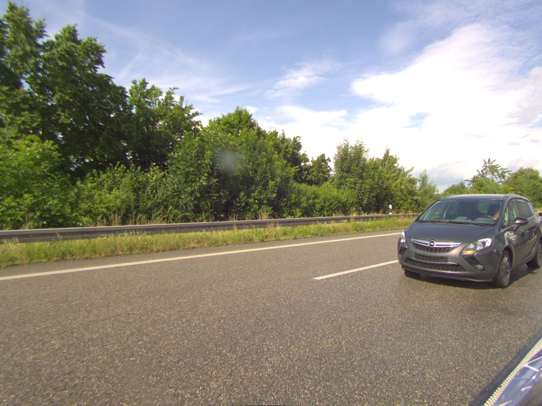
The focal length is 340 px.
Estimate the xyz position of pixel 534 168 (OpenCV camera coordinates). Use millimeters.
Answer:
(49548, -6206, 64182)

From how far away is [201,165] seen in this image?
1512cm

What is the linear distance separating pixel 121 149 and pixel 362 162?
598 inches

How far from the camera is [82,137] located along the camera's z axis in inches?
614

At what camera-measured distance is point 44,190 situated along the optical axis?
1124 centimetres

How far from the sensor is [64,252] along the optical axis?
8.37 meters

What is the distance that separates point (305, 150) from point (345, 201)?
35.9 ft

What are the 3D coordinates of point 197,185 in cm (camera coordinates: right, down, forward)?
(-320, -75, 1465)

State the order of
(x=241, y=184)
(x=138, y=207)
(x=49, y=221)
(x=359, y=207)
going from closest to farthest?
(x=49, y=221) < (x=138, y=207) < (x=241, y=184) < (x=359, y=207)

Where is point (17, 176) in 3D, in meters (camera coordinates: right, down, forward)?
(-8.02, -0.82, 10.50)

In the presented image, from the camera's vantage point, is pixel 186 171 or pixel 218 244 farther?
pixel 186 171

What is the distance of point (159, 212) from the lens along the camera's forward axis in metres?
13.7

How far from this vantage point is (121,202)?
1264 centimetres

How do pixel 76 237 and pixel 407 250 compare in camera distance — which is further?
pixel 76 237

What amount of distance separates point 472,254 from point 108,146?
15.2 m

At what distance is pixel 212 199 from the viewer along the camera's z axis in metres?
15.0

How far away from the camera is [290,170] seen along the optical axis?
79.8 ft

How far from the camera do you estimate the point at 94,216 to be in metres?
11.9

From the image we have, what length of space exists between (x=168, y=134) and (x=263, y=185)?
5.70 m

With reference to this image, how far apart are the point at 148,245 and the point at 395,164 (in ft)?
84.8

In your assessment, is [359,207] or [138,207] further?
[359,207]

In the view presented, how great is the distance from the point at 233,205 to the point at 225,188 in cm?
89

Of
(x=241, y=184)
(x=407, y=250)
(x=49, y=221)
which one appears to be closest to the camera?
(x=407, y=250)
